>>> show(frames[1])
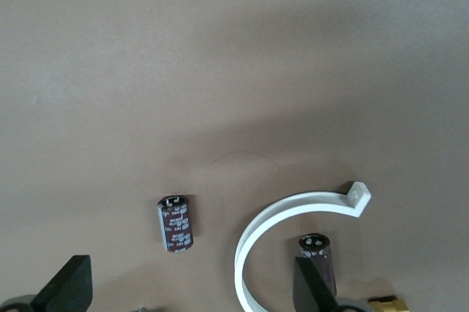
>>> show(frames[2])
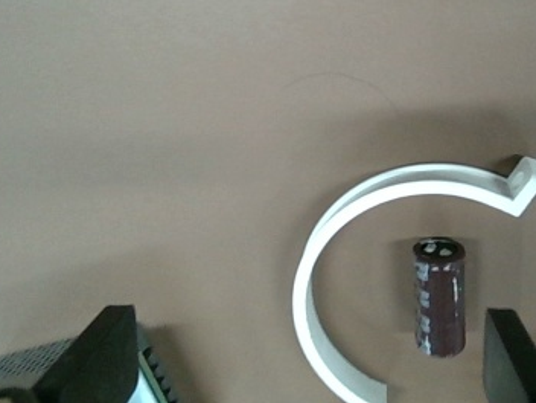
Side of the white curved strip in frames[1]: right.
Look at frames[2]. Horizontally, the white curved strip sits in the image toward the right.
